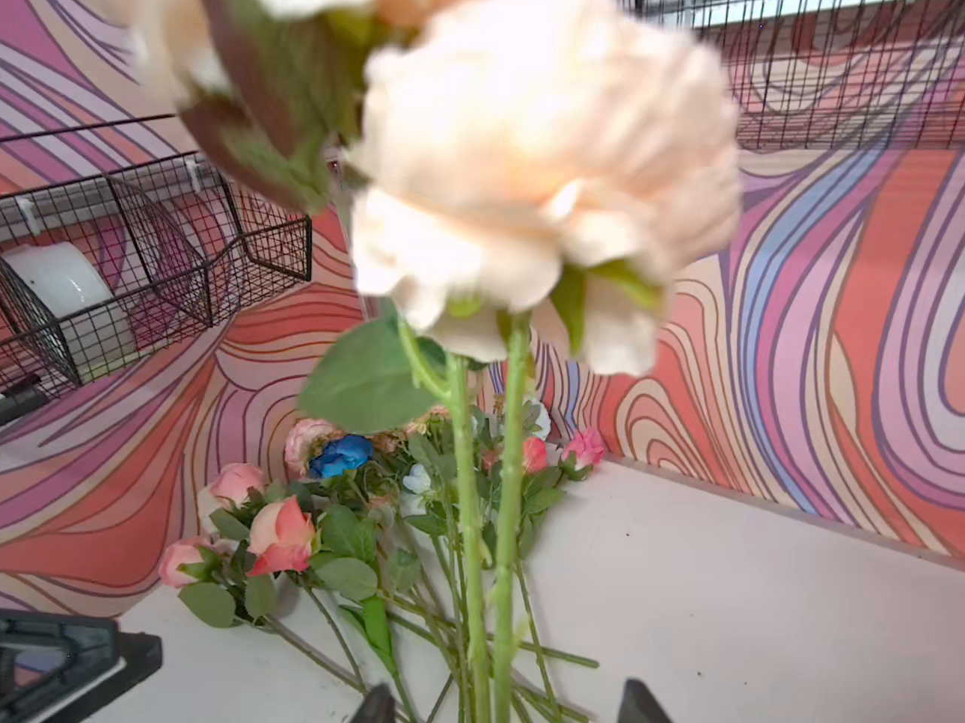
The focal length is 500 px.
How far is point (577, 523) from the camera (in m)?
0.584
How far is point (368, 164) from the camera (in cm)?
7.5
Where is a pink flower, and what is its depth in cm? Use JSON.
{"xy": [281, 534], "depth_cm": 50.2}
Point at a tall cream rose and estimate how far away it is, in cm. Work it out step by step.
Position in the image: (550, 145)
Edges: (352, 154), (740, 195)
Size in pixels = √((740 - 352)² + (195 - 154)²) = 390 px
Actual size ≈ 6.0 cm
Distance = focal length × actual size / size in pixels = 500 × 6.0 / 390 = 7.7 cm
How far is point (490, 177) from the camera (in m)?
0.071
